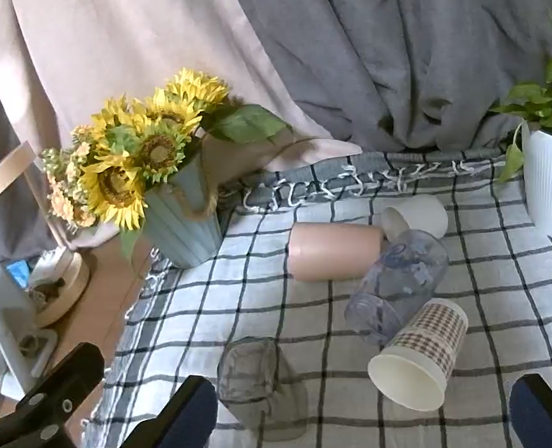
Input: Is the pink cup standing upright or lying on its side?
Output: The pink cup is lying on its side.
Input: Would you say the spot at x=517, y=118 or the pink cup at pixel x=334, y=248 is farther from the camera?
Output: The spot at x=517, y=118.
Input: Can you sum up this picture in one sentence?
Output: Several cups lie on a black-and-white checked cloth, with a pot of sunflowers to the left and grey and beige curtains behind.
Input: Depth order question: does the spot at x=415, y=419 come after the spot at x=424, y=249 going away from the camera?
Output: Nope.
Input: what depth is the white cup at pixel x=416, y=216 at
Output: 436mm.
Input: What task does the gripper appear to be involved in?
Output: Probably picking up or arranging cups
